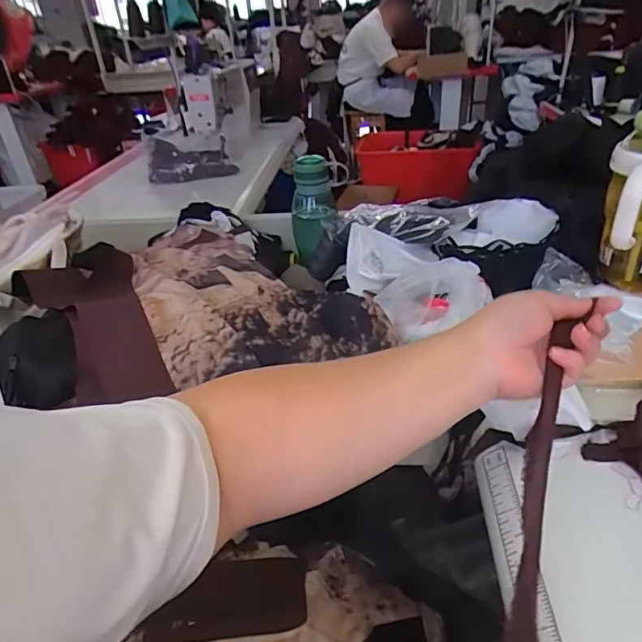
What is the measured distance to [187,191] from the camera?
4.415ft

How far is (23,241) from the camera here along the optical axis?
0.736 metres

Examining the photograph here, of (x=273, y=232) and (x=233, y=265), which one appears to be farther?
(x=273, y=232)

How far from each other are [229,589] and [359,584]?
0.170 m

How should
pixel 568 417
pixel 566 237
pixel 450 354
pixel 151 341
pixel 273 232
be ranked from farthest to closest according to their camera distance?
pixel 273 232
pixel 566 237
pixel 151 341
pixel 568 417
pixel 450 354

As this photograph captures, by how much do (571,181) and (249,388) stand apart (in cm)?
92.5

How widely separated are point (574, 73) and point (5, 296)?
1.922 m

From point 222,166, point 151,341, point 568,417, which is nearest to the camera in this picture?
point 568,417

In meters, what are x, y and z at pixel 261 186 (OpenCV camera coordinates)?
(-0.157, -0.349, 1.324)

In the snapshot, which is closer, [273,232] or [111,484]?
[111,484]

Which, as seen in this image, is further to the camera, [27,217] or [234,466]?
[27,217]

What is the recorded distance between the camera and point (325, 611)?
0.562 meters

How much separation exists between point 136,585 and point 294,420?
5.54 inches

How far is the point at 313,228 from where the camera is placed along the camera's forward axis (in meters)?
1.059

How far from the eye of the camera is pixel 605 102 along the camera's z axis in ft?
5.450

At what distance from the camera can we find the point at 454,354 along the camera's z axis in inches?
13.32

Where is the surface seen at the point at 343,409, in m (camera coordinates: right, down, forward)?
(0.015, 0.061, 0.330)

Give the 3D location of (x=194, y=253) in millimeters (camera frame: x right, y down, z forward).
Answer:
(-204, -106, 805)

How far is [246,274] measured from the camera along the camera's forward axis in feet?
2.510

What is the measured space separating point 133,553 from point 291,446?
0.127m

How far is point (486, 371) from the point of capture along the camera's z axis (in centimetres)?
33.7

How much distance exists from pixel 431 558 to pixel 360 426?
953 millimetres

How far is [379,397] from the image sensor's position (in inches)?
13.13
